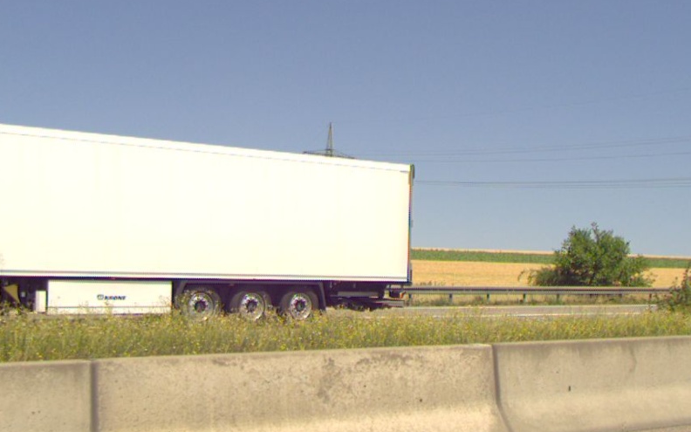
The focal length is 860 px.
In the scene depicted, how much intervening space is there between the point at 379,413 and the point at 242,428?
1.22 meters

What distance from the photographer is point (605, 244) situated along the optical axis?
48.7 metres

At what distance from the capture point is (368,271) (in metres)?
21.5

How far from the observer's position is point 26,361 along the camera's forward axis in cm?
512

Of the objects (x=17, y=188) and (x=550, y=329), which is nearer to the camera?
(x=550, y=329)

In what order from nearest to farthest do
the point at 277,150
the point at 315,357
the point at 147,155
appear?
the point at 315,357 < the point at 147,155 < the point at 277,150

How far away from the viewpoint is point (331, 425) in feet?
20.6

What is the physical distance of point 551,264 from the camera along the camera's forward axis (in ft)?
165

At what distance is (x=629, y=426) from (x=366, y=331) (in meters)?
2.52

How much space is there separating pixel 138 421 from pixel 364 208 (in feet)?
52.9

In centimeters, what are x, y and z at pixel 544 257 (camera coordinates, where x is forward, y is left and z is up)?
(5135, -1162, -238)

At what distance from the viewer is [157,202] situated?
60.1 feet

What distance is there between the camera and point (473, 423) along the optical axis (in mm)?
7015

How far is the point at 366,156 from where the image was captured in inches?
847

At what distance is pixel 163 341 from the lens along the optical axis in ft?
23.0

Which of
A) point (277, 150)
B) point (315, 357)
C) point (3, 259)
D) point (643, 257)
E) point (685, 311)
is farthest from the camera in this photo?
point (643, 257)

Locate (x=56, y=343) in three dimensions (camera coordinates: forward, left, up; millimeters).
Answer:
(6493, 2252, -953)

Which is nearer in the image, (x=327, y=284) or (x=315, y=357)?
(x=315, y=357)

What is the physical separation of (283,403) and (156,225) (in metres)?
12.7

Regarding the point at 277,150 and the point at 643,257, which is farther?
the point at 643,257

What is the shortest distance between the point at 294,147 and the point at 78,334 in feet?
45.9

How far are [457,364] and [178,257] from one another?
12.3 metres

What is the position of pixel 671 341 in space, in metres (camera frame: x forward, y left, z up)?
(8.81, -3.24, -1.21)
